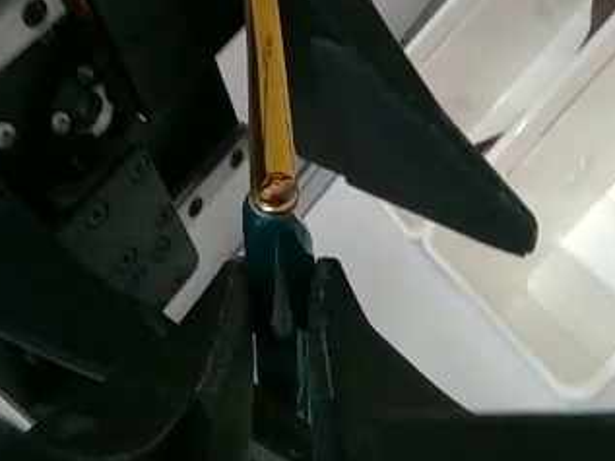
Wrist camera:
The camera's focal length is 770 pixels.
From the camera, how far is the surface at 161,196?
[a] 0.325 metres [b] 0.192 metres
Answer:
b
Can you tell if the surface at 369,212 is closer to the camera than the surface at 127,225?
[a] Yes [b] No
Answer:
b
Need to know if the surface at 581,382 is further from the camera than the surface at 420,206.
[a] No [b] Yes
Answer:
b
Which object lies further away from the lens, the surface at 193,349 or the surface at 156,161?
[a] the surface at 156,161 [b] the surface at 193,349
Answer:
a
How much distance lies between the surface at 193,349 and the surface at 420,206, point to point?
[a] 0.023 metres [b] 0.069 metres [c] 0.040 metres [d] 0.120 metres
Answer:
d
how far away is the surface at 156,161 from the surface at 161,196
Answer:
0.011 metres
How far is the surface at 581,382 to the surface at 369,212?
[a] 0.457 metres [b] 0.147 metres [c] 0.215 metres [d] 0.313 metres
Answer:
d
